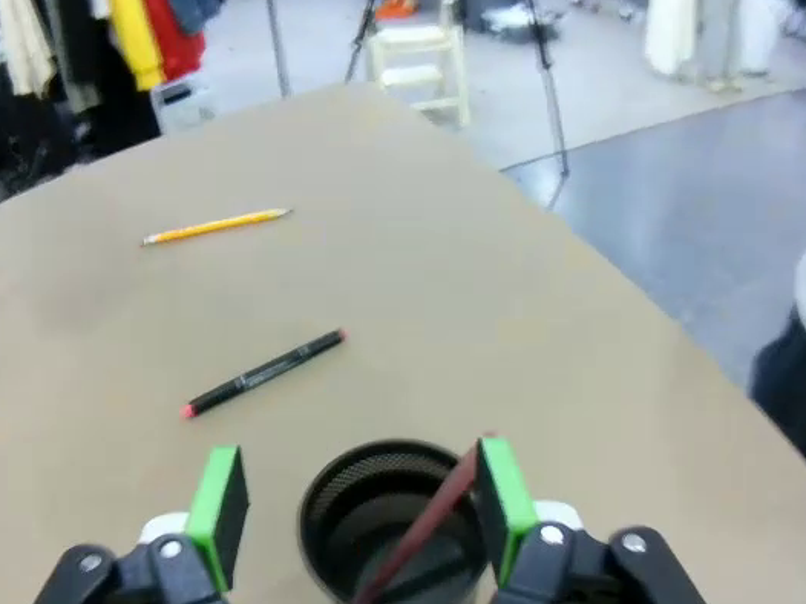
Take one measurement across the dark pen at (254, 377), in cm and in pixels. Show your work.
True size ≈ 13.4 cm
Edge pixels: (183, 413), (343, 333)
Size in pixels = √((343 − 183)² + (413 − 333)²) = 179 px
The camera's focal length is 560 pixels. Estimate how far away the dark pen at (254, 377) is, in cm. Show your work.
Distance = focal length × true size ÷ size in pixels = 560 × 13.4 ÷ 179 = 41.9 cm
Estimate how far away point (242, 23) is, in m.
4.24
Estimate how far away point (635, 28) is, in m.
3.69
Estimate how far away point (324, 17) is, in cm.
413.5
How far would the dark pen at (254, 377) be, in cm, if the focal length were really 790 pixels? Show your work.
Distance = focal length × true size ÷ size in pixels = 790 × 13.4 ÷ 179 = 59.1 cm
